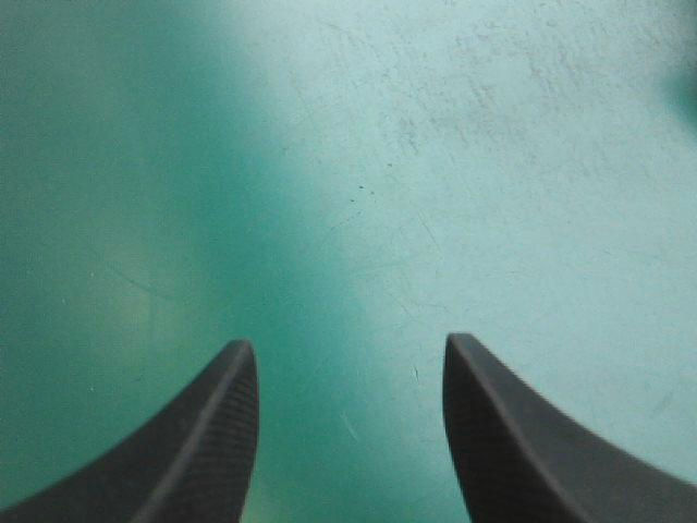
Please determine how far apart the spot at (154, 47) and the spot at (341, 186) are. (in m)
0.255

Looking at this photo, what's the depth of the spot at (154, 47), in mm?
524

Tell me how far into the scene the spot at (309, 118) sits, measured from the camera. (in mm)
451

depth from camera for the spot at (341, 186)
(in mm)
416

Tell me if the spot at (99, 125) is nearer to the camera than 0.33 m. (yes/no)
No

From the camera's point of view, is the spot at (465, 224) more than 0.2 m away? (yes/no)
Yes

